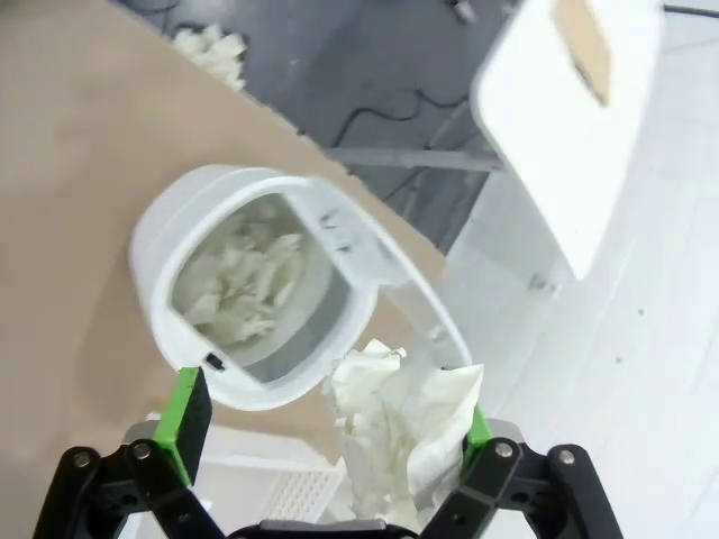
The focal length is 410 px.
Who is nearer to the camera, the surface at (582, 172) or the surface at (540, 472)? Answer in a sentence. The surface at (540, 472) is the nearer one.
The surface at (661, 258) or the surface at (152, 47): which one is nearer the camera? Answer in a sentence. The surface at (152, 47) sits closer.
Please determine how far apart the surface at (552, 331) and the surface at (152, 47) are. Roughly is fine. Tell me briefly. About 56 in, straight-line.
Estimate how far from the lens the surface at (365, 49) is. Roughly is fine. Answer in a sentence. I'd say 51 in.
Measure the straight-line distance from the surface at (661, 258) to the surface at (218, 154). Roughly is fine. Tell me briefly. Somewhere around 57 in.
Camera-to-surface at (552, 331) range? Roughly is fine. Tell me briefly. Roughly 53 in.
